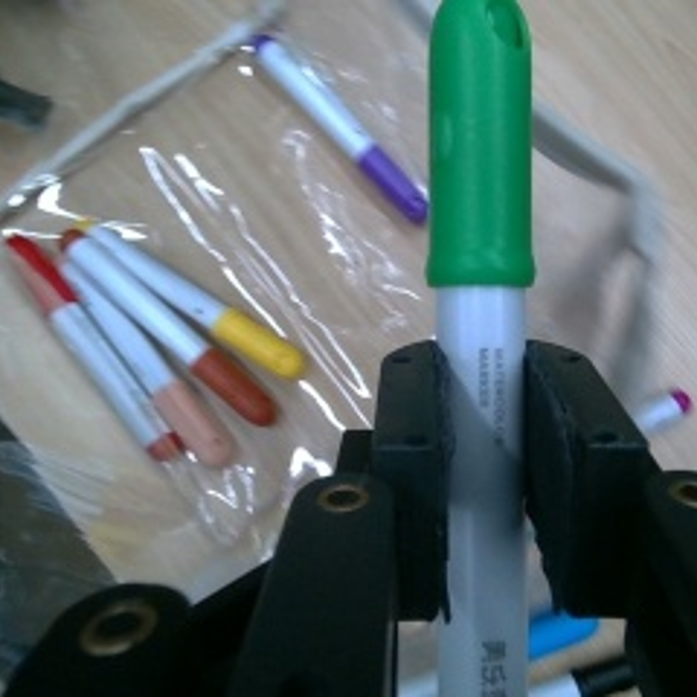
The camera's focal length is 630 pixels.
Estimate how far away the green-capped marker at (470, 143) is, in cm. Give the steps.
True size ~ 1.7 cm
Edges: (431, 143), (530, 143)
Apparent size = 530 - 431 = 99 px
Distance = focal length * true size / apparent size = 630 * 1.7 / 99 = 10.8 cm
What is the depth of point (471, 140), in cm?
10.1
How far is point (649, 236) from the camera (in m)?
0.351
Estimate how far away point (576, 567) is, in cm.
7.8
